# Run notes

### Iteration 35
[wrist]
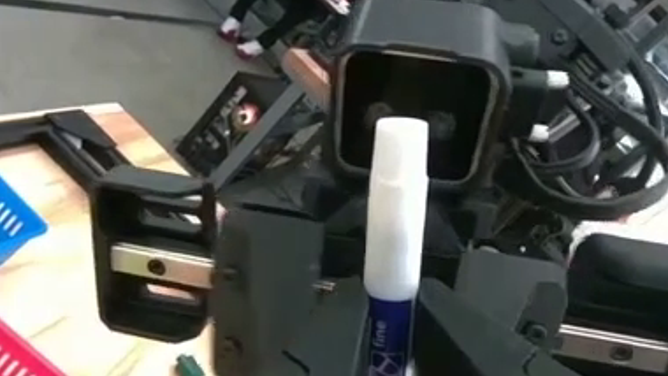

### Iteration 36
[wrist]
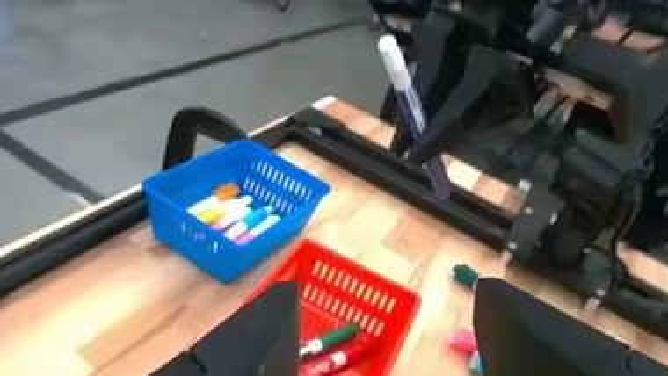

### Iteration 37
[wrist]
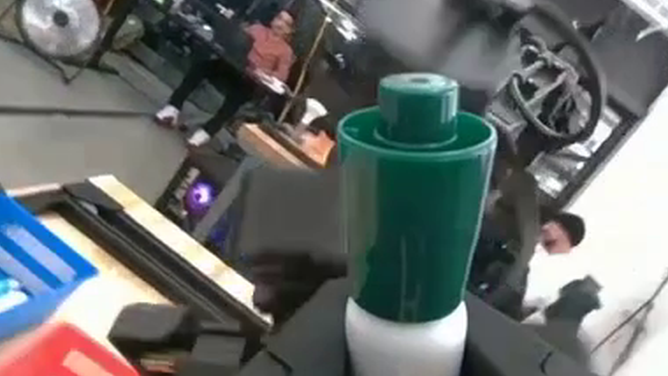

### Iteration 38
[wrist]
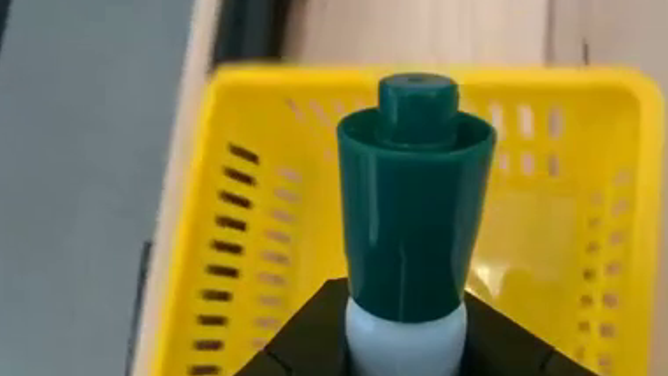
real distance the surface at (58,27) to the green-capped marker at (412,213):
1.738 m.
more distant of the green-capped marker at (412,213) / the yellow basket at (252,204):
The yellow basket.
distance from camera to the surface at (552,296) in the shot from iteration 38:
0.164 m.
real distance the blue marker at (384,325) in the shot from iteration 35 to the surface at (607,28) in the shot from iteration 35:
0.167 m.
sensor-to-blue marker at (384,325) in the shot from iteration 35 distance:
0.095 m.
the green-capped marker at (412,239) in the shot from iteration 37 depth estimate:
0.068 m.
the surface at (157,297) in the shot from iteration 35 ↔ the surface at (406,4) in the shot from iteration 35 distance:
0.128 m.
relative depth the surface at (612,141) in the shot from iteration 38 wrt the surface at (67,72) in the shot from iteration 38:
-1.379 m.
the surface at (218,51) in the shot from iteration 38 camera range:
0.215 m.
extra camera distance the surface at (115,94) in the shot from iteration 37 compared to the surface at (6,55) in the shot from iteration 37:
0.713 m.
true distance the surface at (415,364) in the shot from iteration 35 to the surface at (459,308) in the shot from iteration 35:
0.017 m.
